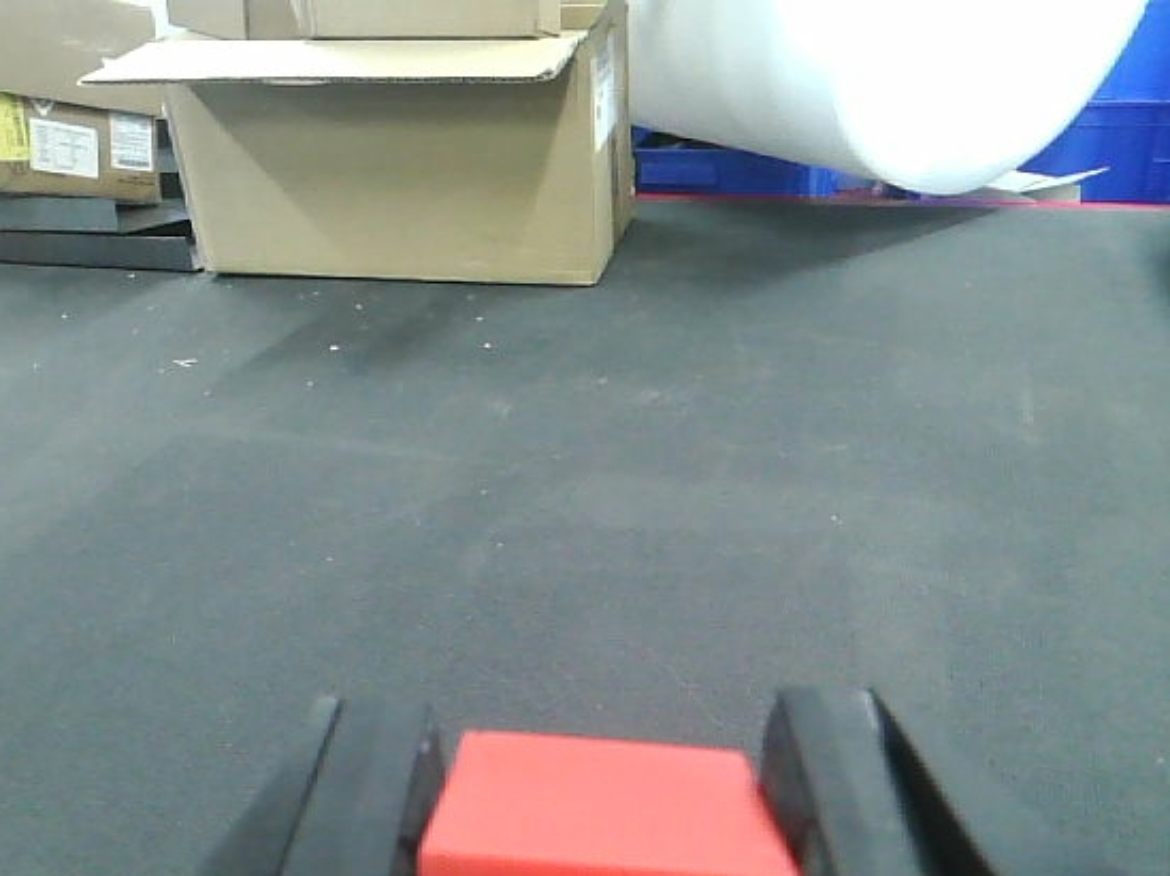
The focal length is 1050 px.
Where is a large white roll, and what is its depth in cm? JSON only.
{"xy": [911, 73], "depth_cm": 102.4}
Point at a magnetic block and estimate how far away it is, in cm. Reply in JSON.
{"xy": [610, 874], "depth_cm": 8.8}
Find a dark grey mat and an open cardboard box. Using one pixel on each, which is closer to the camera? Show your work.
Dark grey mat: at (761, 472), depth ≈ 72.4 cm
Open cardboard box: at (401, 180), depth ≈ 106.8 cm
Depths: 72.4 < 106.8
Closer to the camera: dark grey mat
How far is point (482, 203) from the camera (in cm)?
106.1
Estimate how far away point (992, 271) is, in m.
1.032
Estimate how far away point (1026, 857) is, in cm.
8.0
